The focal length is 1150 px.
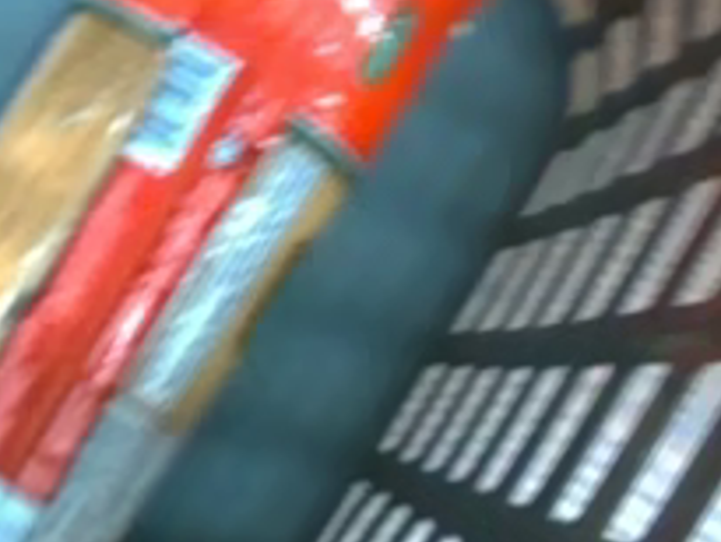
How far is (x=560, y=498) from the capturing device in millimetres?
165

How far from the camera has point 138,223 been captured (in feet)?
0.935

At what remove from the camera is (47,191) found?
29.2 cm

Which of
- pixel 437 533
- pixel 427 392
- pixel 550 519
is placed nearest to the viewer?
pixel 550 519

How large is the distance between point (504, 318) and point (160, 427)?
92 mm

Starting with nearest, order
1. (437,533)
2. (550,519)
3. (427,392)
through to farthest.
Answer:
(550,519), (437,533), (427,392)

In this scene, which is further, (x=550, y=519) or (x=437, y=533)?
(x=437, y=533)

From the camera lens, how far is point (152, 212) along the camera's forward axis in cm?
28.5

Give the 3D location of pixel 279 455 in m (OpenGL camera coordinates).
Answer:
(-0.023, -0.052, -0.317)

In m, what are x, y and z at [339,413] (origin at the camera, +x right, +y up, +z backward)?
(-0.006, -0.040, -0.319)

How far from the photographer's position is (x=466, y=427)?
239mm

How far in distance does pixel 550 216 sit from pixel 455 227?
4.8 centimetres

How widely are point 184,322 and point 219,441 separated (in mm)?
46

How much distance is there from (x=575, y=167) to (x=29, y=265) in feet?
0.451

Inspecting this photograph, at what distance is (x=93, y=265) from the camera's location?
283 millimetres

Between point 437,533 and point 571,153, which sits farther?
point 571,153

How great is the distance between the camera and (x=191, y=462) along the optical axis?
12.37 inches

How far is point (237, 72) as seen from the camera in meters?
0.295

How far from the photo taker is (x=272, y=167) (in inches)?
11.60

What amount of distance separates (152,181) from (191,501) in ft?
0.293

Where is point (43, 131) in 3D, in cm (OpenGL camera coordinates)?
(-8.1, 3.5, -29.9)

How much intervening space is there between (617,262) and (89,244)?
0.442ft

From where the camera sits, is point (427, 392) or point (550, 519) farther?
point (427, 392)
